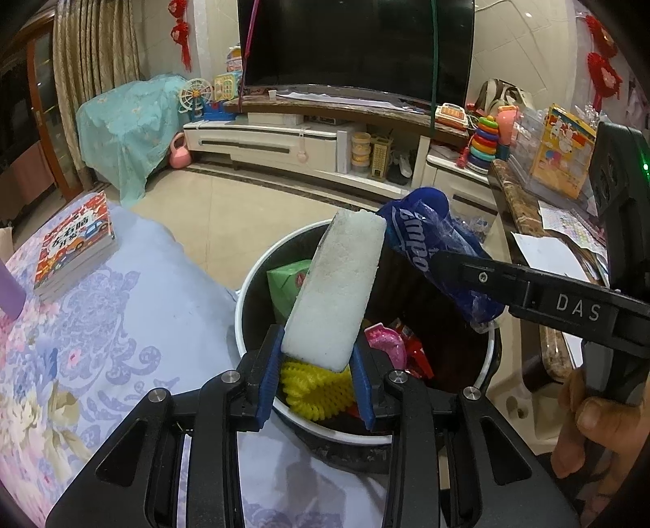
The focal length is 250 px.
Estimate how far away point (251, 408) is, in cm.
6.4
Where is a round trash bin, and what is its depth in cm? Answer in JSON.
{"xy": [463, 358], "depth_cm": 18.0}
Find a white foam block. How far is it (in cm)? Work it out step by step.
Location: (323, 323)
Edge pixels: (306, 277), (369, 297)
Size in the image = sqrt((369 - 306)^2 + (297 - 277)^2) = 66 px
Actual size: about 2.6 cm
Distance = focal length * actual size / size in the image = 250 * 2.6 / 66 = 9.8 cm
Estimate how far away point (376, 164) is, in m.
1.080
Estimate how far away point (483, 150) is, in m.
0.728
